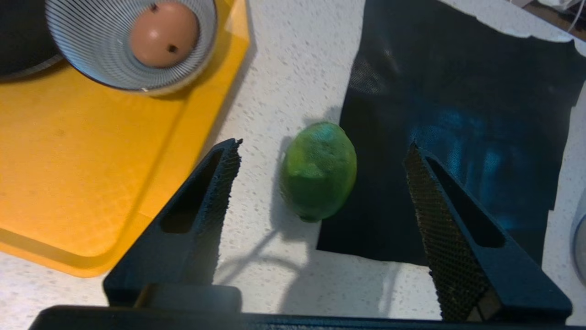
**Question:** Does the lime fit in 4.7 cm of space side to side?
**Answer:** No

